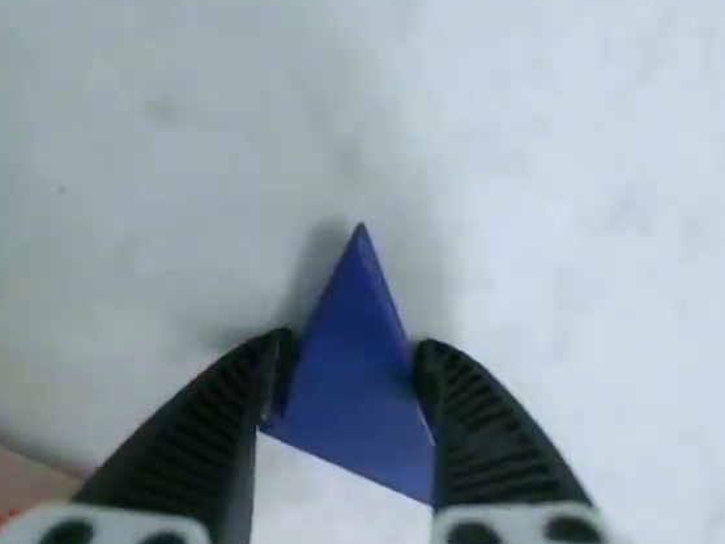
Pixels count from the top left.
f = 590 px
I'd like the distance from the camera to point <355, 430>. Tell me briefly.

Point <355, 430> sits about 11.9 cm away.

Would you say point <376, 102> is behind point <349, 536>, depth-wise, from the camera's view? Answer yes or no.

No

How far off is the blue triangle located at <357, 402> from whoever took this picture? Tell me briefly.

It's roughly 11.6 cm from the lens.

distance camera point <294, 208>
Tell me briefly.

I'd say 10.5 cm.

